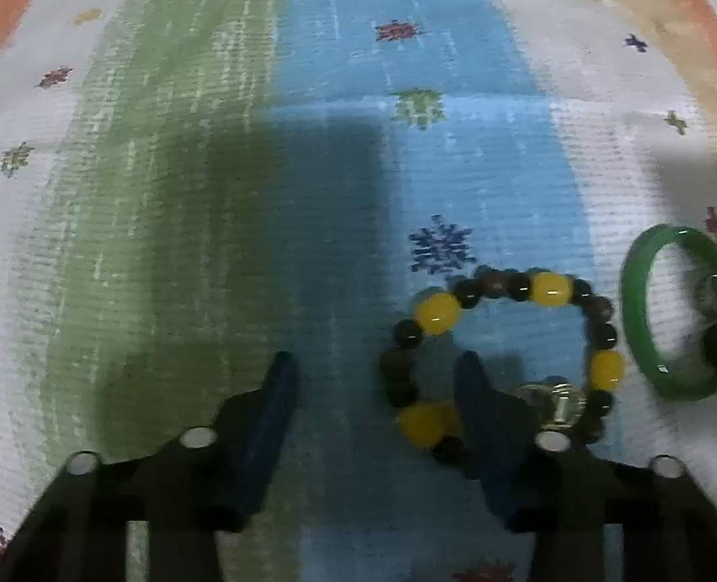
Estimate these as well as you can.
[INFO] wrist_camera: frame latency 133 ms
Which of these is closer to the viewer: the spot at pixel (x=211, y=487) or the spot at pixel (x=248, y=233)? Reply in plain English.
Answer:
Between the spot at pixel (x=248, y=233) and the spot at pixel (x=211, y=487), the nearer to the camera turns out to be the spot at pixel (x=211, y=487).
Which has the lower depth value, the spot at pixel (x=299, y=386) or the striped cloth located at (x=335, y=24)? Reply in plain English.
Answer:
Comparing the spot at pixel (x=299, y=386) with the striped cloth located at (x=335, y=24), the nearer to the camera is the spot at pixel (x=299, y=386).
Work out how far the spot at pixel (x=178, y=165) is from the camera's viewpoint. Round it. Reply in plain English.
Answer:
Looking through the camera, the spot at pixel (x=178, y=165) is about 14 centimetres away.
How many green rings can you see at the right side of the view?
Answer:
I can see one green ring.
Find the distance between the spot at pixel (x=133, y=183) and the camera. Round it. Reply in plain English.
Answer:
The estimated depth of the spot at pixel (x=133, y=183) from the camera is 14 centimetres.
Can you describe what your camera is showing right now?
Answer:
I see a bracelet of dark and yellow beads with a metallic charm, next to a green ring on a colourful striped cloth, with dark gripper fingers in the foreground.
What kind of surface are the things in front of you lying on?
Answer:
A striped, patterned cloth.
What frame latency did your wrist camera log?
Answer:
133 ms
